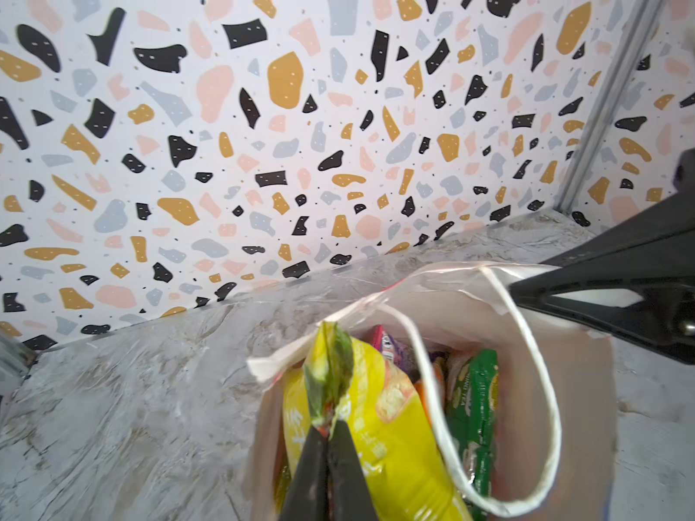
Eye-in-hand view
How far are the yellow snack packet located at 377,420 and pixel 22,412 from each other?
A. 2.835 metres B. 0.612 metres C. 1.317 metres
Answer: B.
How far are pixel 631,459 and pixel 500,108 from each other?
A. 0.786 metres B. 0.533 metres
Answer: B.
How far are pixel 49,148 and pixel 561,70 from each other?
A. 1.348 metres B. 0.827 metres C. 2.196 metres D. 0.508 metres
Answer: B.
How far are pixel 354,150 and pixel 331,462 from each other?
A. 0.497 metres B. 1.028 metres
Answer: A.
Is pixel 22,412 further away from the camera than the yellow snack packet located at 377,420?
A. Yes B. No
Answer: A.
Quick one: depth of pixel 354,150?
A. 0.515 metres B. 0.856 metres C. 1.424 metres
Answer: A.
